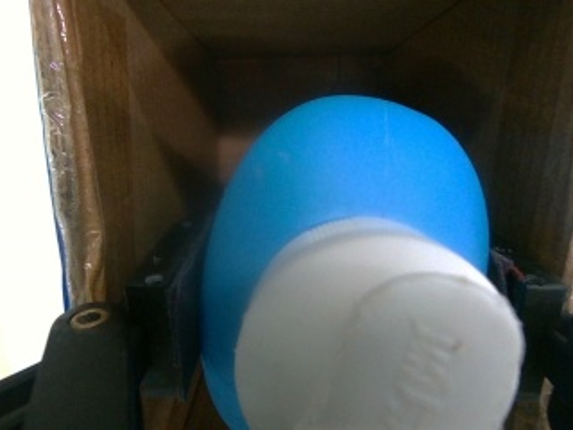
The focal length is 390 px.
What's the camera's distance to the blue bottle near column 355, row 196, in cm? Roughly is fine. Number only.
7

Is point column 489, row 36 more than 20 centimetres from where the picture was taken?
no

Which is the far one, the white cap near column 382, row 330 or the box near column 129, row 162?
box

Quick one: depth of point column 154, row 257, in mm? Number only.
76

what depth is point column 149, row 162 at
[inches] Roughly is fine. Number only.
4

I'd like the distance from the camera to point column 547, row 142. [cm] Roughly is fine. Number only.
8

